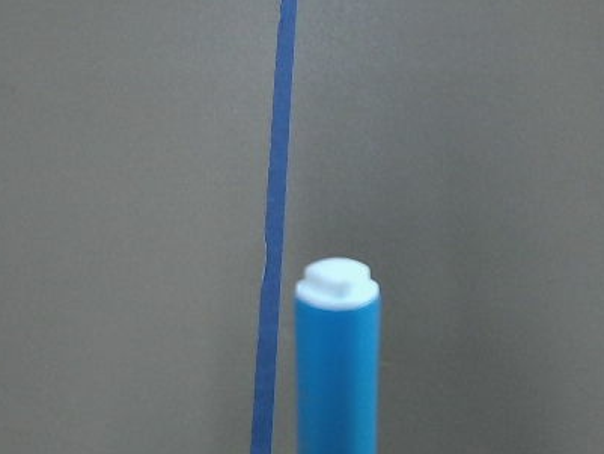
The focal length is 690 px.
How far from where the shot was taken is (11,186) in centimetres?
37.9

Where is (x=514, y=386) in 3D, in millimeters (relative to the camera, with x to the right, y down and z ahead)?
(101, 76, 333)

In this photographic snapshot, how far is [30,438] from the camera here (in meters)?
0.332

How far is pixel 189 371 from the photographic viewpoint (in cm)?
34.1

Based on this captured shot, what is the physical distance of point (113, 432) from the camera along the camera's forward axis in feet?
1.088

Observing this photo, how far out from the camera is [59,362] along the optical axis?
34.4 cm

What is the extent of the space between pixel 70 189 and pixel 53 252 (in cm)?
3.7

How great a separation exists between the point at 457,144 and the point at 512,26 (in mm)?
80

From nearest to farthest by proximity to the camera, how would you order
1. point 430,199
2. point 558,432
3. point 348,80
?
point 558,432
point 430,199
point 348,80

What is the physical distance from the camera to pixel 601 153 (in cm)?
37.3

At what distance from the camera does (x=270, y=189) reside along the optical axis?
1.222 ft

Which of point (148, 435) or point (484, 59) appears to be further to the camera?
point (484, 59)

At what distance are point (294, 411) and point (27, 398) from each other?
13.4 centimetres

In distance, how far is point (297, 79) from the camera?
395 mm

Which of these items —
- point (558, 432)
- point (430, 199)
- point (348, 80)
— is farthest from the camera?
point (348, 80)

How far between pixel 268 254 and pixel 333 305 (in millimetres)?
222

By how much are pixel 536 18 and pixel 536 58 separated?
2.5 cm

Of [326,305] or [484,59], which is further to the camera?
[484,59]

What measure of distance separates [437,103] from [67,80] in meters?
0.210

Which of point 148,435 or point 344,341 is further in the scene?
point 148,435

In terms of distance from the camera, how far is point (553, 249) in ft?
1.166

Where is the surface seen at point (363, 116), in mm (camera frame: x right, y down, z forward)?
(34, -60, 385)

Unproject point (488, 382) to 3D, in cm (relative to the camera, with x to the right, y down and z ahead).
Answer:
(9.0, 7.5, 33.4)
